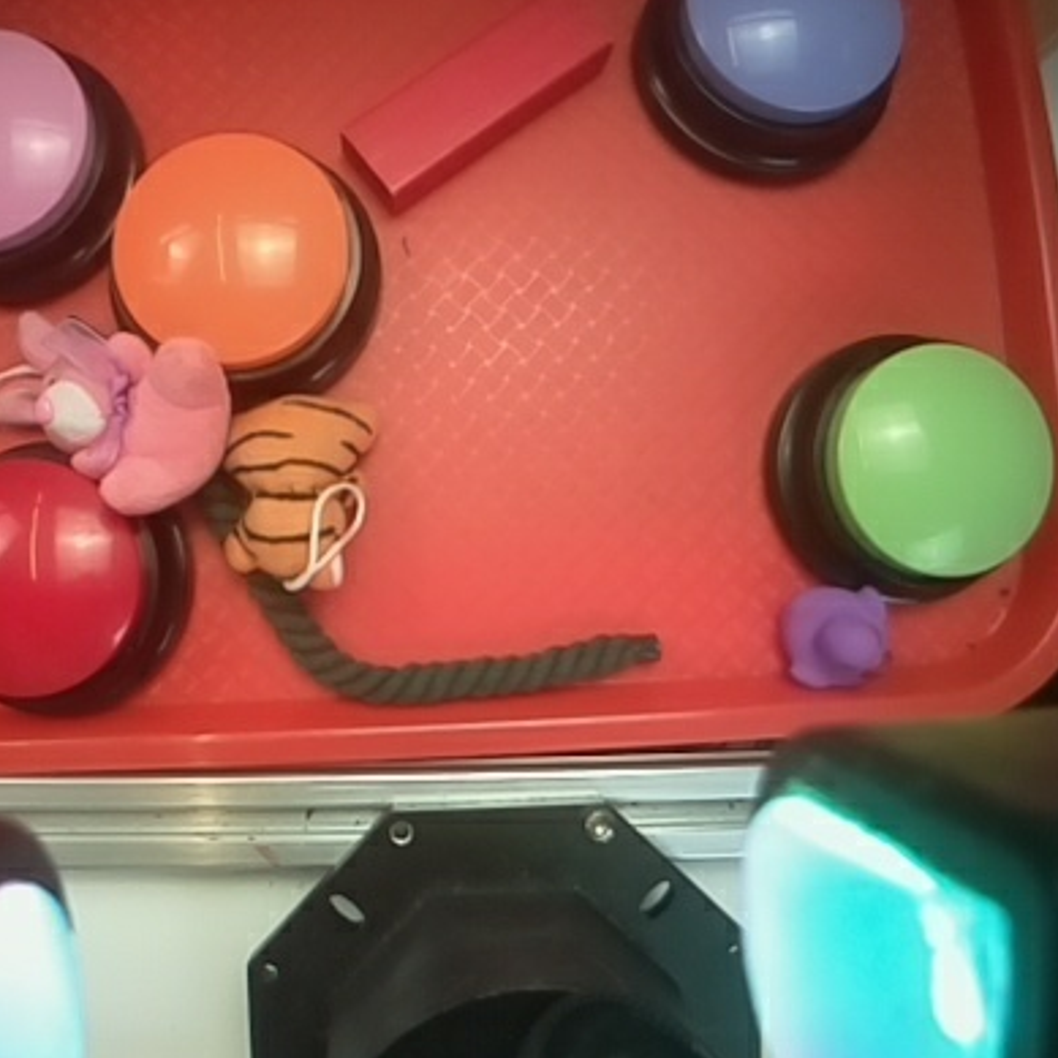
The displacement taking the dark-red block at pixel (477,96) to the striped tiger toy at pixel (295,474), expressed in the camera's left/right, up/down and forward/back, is 6 centimetres to the left, 13 centimetres down and 3 centimetres back.
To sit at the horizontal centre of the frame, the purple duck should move left.
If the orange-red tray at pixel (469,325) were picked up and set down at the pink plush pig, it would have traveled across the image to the left.
